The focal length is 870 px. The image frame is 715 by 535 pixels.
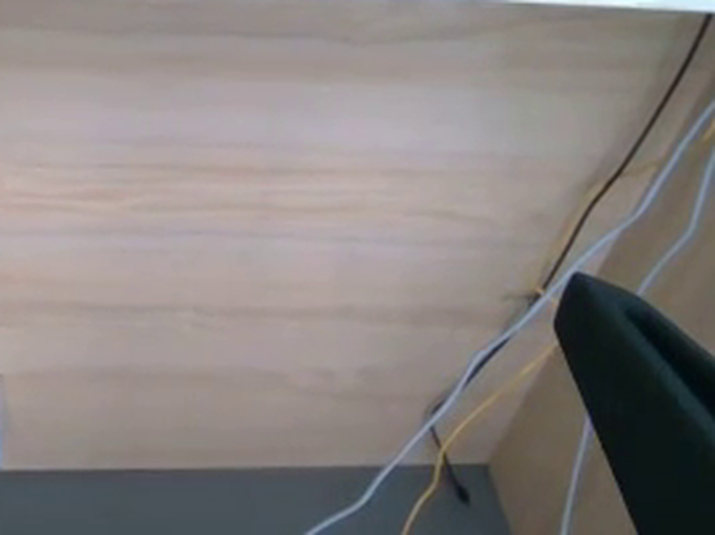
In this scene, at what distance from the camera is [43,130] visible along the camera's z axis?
0.814 meters

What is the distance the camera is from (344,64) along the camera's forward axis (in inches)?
33.71

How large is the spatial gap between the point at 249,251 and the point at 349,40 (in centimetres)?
25.6

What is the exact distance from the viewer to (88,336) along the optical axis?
1.002 m

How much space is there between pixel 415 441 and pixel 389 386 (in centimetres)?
13.1

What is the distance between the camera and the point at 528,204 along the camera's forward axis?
1029 millimetres

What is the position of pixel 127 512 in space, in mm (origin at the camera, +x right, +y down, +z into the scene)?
(-303, 330, 1135)

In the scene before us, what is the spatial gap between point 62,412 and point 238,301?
0.285 meters

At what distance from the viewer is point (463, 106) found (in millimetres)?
923

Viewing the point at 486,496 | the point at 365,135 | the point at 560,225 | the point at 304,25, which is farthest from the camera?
the point at 486,496

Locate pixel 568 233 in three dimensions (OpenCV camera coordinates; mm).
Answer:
(229, -35, 1071)

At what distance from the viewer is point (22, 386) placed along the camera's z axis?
1.031 meters

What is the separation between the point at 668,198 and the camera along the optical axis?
1.014 m

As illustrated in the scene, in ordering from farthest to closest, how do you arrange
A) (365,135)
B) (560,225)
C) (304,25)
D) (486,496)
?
(486,496), (560,225), (365,135), (304,25)

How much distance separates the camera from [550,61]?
2.994 ft

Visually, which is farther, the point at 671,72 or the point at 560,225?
the point at 560,225

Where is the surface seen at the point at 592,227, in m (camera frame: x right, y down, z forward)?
(0.252, -0.040, 1.065)

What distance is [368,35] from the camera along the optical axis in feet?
2.772

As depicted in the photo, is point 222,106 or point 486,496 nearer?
point 222,106

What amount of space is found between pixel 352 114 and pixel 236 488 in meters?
0.572

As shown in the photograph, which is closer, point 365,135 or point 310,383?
point 365,135

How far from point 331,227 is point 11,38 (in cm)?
39.2

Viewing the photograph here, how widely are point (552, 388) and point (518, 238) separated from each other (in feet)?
0.811
